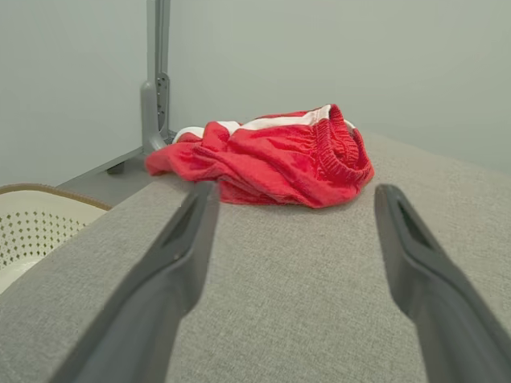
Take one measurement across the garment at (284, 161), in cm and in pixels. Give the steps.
True span ≈ 18.7 cm
Endpoints: (180, 177), (365, 150)
Apparent span = √((365 - 180)² + (177 - 150)²) = 187 px
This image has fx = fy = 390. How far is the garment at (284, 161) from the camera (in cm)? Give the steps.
Depth = focal length × true span / apparent span = 390 × 18.7 / 187 = 39.0 cm
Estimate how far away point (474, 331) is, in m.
0.064
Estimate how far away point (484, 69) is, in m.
0.750
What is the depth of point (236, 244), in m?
0.311
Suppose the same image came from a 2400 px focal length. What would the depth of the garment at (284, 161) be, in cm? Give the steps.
Depth = focal length × true span / apparent span = 2400 × 18.7 / 187 = 240.0 cm
